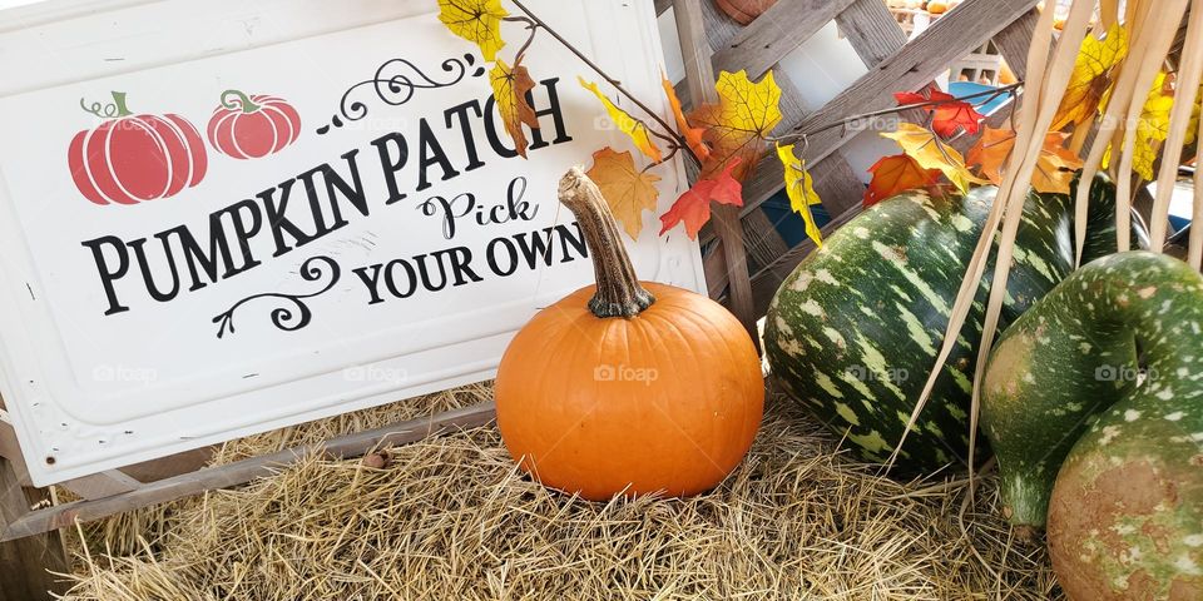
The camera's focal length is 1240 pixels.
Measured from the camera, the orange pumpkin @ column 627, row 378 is 93.7 cm away.
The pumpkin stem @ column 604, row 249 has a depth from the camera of 95.1 cm.
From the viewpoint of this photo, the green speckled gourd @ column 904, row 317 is 94.8 cm away.
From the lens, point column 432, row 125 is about 106.7 cm away.
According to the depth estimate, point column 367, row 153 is 106.6 cm from the camera.
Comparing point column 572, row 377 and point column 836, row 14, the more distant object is point column 836, row 14.
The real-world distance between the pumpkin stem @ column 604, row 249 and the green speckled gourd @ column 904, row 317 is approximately 23.5 cm.
